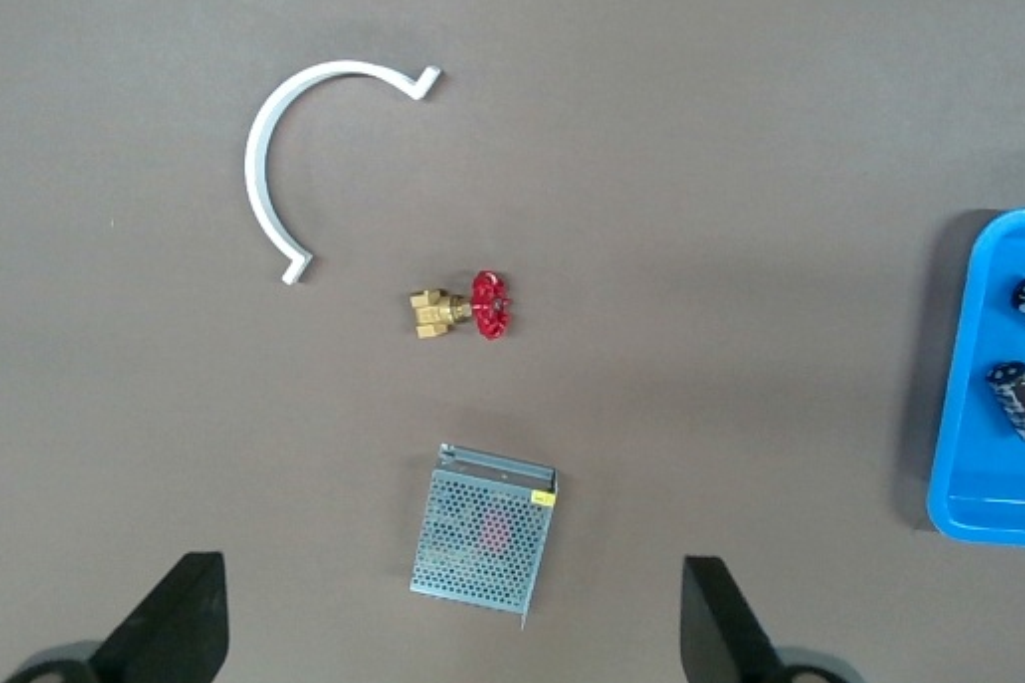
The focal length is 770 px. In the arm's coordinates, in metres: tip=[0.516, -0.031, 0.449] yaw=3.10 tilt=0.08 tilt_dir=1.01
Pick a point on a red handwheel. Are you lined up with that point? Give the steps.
Red handwheel: at (488, 299)
Going straight down, the gripper lands at: (512, 295)
Offset right in the picture ≈ -0.016 m
Offset up in the picture ≈ 0.002 m
Picture right, in the arm's axes = (cos(yaw), sin(yaw)) = (cos(3.10), sin(3.10)) = (-0.999, 0.042)
Picture up, in the arm's axes = (-sin(yaw), cos(yaw)) = (-0.042, -0.999)
Move = offset right × picture right + offset up × picture up = -0.016 × (-0.999, 0.042) + 0.002 × (-0.042, -0.999) = (0.016, -0.003) m
Goal = tip + move = (0.516, -0.031) + (0.016, -0.003) = (0.532, -0.034) m
Distance to move = √(0.016² + (-0.003)²) = 0.016 m
Lined up (within 0.02 m)? 0.016 < 0.02, so yes
